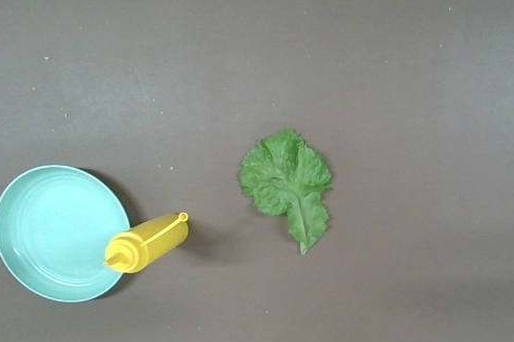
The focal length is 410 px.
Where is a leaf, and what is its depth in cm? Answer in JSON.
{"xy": [285, 174], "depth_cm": 55.0}
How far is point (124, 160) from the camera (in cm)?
56.8
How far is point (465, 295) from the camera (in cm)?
58.1
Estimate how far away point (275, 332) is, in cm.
60.3
